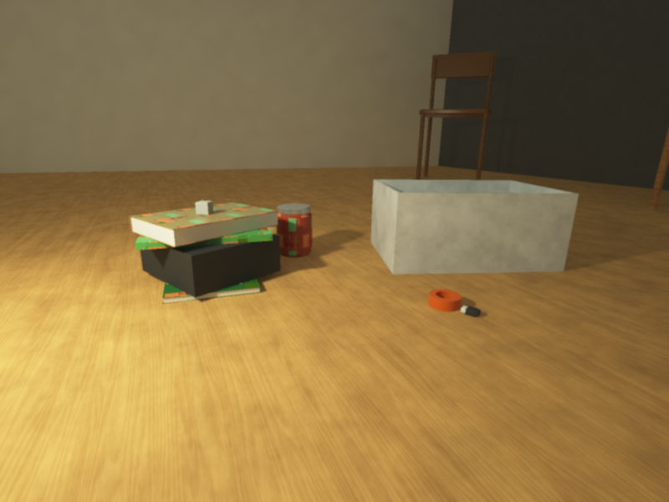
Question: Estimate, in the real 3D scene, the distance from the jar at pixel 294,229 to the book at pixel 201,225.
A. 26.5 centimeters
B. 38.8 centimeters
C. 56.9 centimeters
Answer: A

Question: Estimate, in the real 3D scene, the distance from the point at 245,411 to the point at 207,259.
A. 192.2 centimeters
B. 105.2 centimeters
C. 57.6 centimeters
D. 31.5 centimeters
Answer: D

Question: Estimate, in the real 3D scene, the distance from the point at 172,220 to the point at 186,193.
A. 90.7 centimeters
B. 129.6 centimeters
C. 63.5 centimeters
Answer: B

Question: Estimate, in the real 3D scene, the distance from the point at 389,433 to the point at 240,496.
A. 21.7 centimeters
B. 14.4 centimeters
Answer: B

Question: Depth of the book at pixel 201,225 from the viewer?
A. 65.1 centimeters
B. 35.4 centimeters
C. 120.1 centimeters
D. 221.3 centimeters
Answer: A

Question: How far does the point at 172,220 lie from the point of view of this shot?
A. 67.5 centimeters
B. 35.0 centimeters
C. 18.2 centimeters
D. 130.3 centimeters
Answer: A

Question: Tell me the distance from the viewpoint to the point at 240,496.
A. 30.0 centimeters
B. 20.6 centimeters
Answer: A

